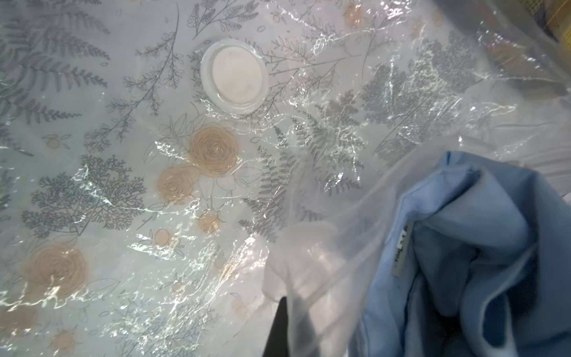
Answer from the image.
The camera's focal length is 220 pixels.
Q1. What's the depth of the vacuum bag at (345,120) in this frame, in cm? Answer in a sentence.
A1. The camera sees the vacuum bag at (345,120) at a depth of 20.9 cm.

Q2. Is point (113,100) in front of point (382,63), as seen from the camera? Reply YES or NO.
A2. YES

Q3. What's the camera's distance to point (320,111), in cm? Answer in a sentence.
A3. The distance from the camera to point (320,111) is 20.4 cm.

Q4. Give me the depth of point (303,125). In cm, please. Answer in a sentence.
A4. In this image, the depth of point (303,125) is roughly 20.2 cm.

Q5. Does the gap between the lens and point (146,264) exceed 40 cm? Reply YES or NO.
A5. NO

